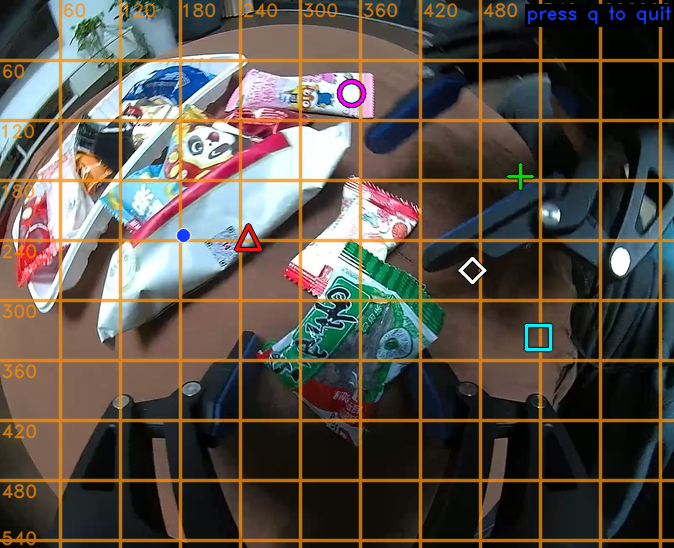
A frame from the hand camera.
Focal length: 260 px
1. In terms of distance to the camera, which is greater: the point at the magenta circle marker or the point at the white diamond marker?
the point at the magenta circle marker
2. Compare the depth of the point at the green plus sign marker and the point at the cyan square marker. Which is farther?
the point at the green plus sign marker
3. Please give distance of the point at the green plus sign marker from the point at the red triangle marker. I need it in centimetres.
around 20.0 cm
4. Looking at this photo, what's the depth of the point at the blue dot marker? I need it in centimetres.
around 10.7 cm
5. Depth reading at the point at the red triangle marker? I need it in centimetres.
around 12.1 cm
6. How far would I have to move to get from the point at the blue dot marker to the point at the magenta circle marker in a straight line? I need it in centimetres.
around 17.4 cm
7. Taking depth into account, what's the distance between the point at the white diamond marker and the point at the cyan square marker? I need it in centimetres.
around 6.1 cm
